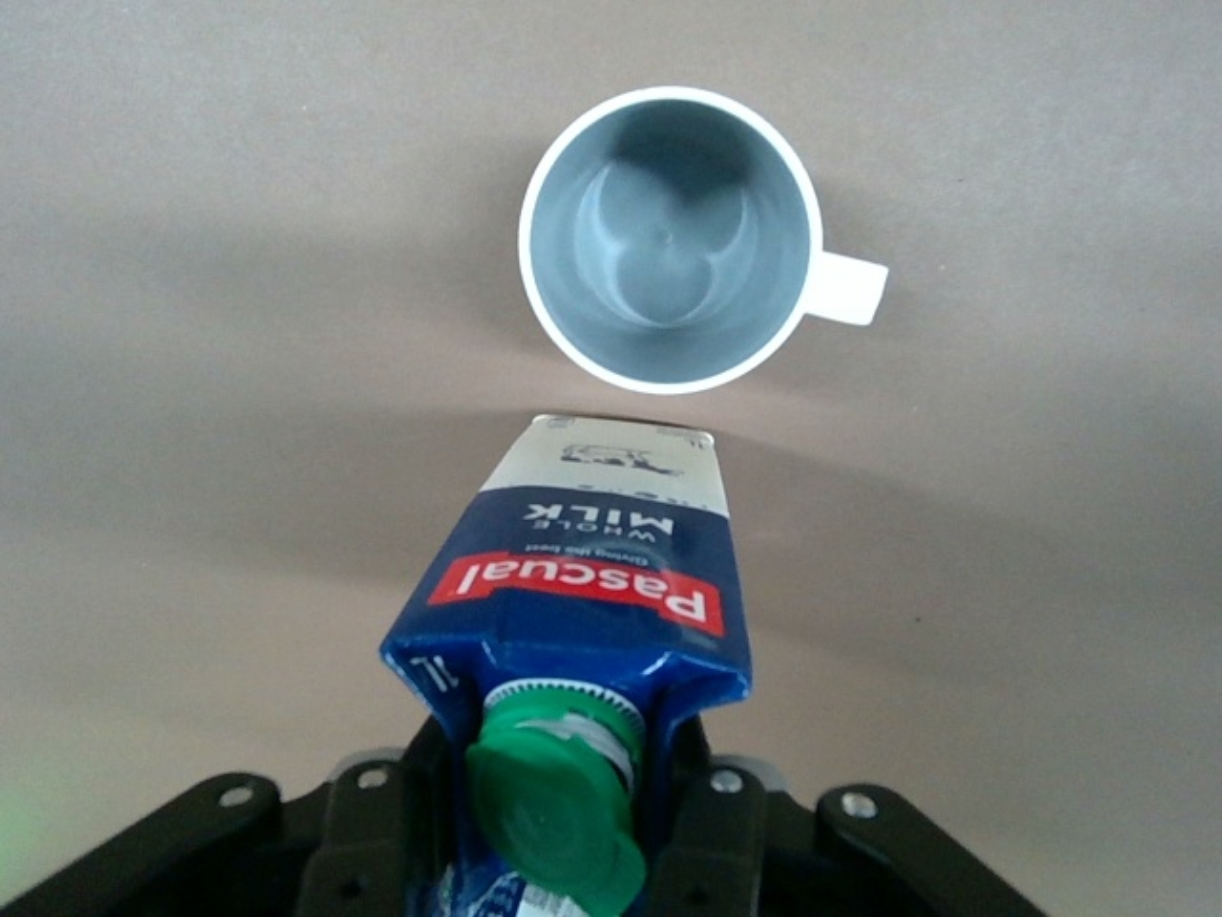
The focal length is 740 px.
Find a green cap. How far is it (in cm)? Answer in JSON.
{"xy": [554, 759], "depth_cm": 12.3}
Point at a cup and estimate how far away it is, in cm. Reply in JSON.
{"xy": [673, 256], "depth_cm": 28.9}
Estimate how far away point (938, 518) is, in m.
0.32
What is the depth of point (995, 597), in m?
0.33
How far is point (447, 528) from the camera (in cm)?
33.8
